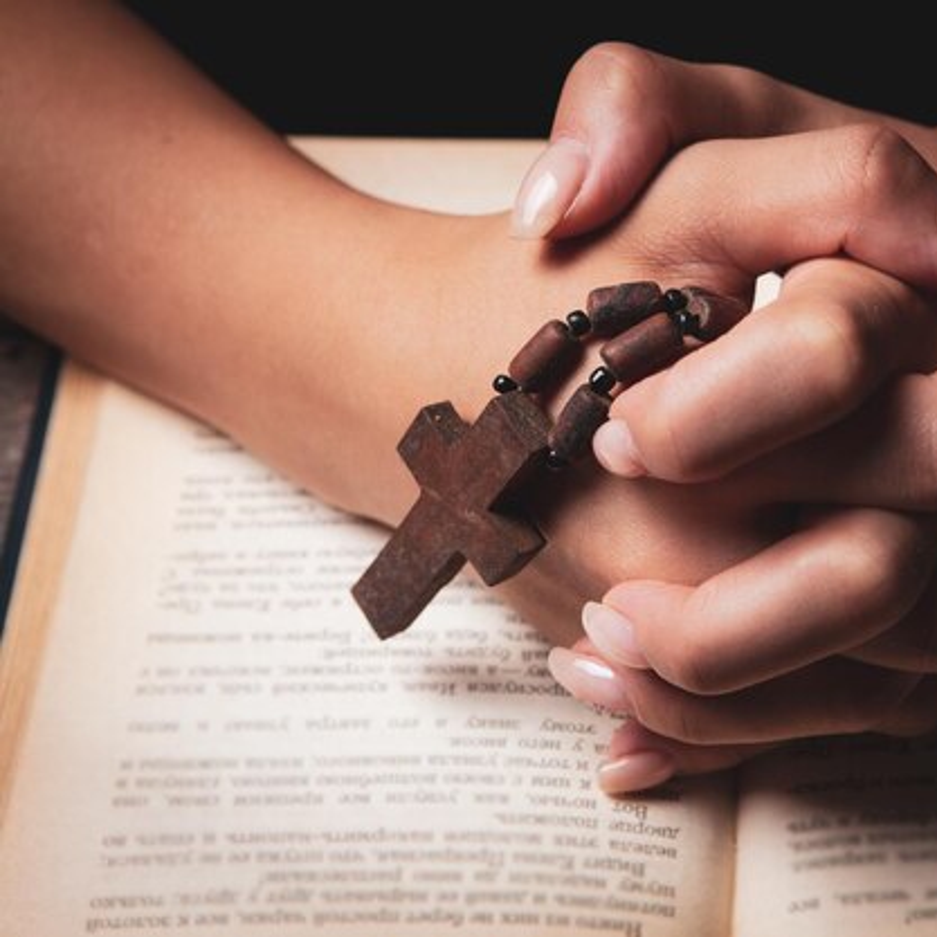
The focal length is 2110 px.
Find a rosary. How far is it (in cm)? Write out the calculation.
Position in the image: (524, 443)
Endpoints: (362, 610), (672, 290)
Size in the image = √((672 - 362)² + (610 - 290)²) = 446 px
Physical size ≈ 6.8 cm
Distance from the camera = focal length × physical size / size in the image = 2110 × 6.8 / 446 = 32.2 cm
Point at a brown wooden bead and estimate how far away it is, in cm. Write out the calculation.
Position in the image: (643, 349)
Endpoints: (607, 367), (679, 331)
Size in the image = √((679 - 607)² + (367 - 331)²) = 80 px
Physical size ≈ 1.2 cm
Distance from the camera = focal length × physical size / size in the image = 2110 × 1.2 / 80 = 31.6 cm
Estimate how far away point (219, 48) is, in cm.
47.6
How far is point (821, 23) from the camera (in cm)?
47.2
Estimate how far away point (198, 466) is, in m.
0.397
